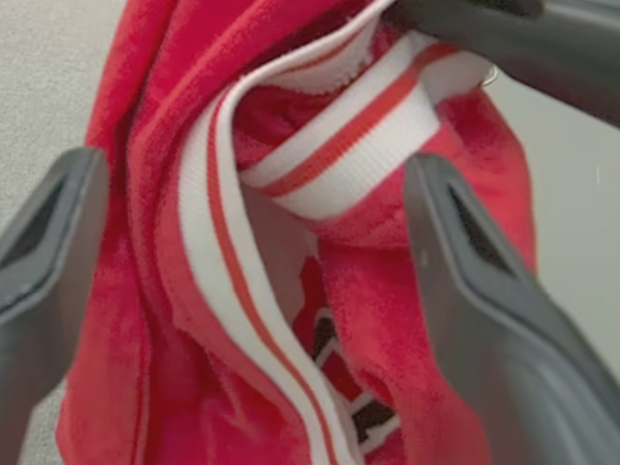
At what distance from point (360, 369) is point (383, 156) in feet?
0.121

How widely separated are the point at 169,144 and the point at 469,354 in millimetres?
61

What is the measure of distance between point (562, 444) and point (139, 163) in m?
0.079

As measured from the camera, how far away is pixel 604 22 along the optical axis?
0.125m

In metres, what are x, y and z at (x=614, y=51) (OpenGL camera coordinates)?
(0.050, 0.030, -0.125)

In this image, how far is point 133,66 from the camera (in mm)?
123

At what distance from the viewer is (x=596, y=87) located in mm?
130

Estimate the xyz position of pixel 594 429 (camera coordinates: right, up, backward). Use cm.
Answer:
(2.4, -1.7, -6.9)

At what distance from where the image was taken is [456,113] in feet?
0.469

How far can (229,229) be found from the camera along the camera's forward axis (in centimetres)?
11.8

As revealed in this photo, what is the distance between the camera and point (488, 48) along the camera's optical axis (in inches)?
5.12

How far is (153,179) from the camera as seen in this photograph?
12.2 cm

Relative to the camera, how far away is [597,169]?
1.131 meters

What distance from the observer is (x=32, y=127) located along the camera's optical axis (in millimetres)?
472

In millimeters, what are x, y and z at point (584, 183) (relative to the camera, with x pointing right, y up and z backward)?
(387, 73, -1104)
